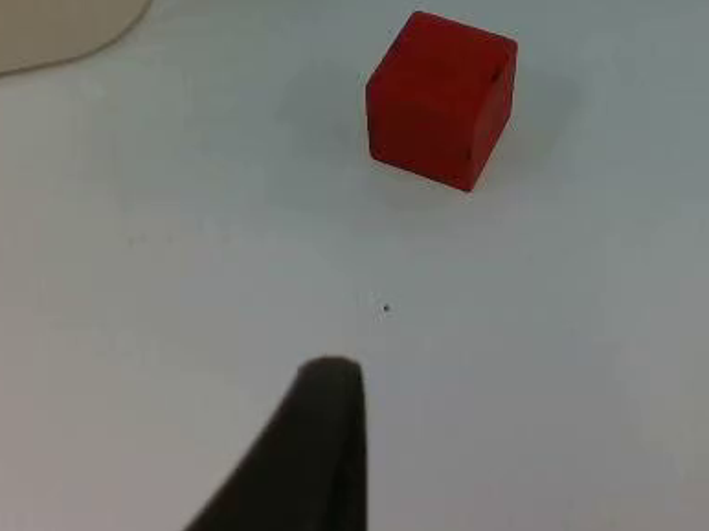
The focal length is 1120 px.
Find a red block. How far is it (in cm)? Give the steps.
Pixel: (439, 101)
Opposite edges: (413, 172), (465, 24)
Span in pixels = √((465 − 413)² + (172 − 24)²) = 157 px
Actual span ≈ 6.6 cm
Distance from the camera = focal length × actual span / span in pixels = 1120 × 6.6 / 157 = 47.1 cm
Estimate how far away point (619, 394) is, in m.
0.41
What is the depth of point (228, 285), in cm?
44.6
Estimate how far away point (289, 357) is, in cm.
42.4
